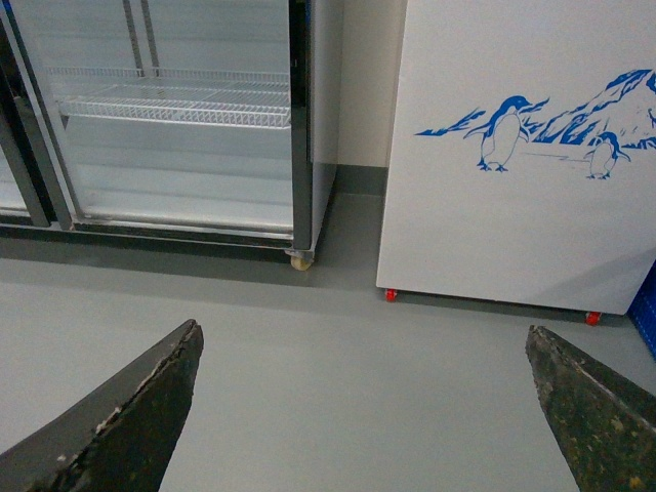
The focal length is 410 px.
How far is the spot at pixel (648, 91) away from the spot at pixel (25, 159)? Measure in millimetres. Roughly 1140 mm in a straight line.
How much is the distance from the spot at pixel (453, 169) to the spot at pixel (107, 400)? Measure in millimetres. 745 mm or so.
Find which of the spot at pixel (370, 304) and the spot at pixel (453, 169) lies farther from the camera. My answer is the spot at pixel (370, 304).
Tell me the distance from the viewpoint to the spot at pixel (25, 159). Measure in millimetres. Approximately 836 mm.
